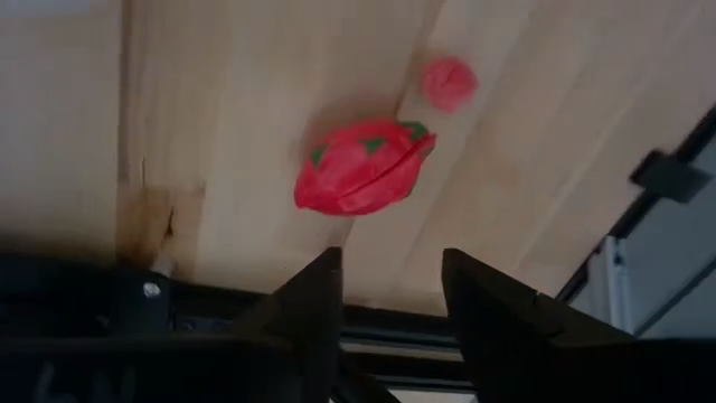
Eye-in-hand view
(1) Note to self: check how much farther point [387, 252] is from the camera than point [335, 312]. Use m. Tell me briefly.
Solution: Relative to point [335, 312], point [387, 252] is further back by 0.17 meters.
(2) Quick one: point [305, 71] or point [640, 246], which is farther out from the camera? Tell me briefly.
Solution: Seen from the camera, of point [640, 246] and point [305, 71] the further one is point [640, 246].
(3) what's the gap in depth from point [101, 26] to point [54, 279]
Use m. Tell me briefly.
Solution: Relative to the camera, point [54, 279] is deeper than point [101, 26] by 0.04 meters.
